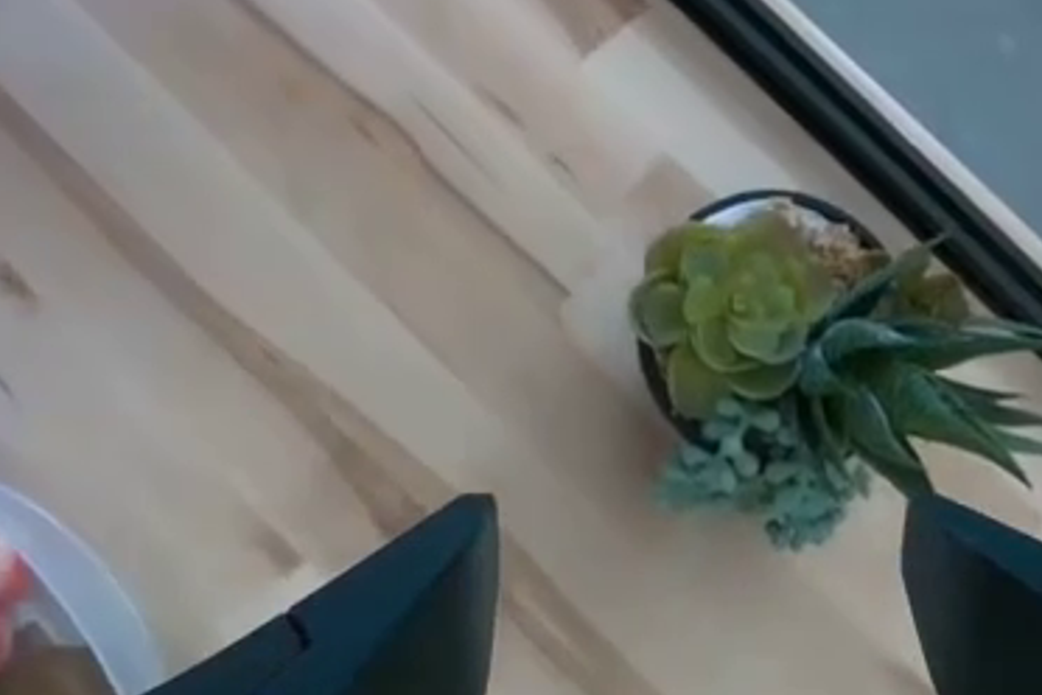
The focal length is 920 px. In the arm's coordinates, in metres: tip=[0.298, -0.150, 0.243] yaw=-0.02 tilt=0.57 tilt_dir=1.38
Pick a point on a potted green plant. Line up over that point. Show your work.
Potted green plant: at (799, 354)
Spot straight below the gripper: (595, 555)
Error right in the image ≈ 0.061 m
Error up in the image ≈ 0.064 m
Image right, in the arm's axes = (cos(yaw), sin(yaw)) = (cos(-0.02), sin(-0.02)) = (1.000, -0.020)
Image up, in the arm's axes = (-sin(yaw), cos(yaw)) = (0.020, 1.000)
Move = error right × image right + error up × image up = 0.061 × (1.000, -0.020) + 0.064 × (0.020, 1.000) = (0.062, 0.063) m
Target = tip + move = (0.298, -0.150) + (0.062, 0.063) = (0.360, -0.087) m
Length of the move = √(0.062² + 0.063²) = 0.088 m
Lined up already (within 0.02 m)? 0.088 ≥ 0.02, so no
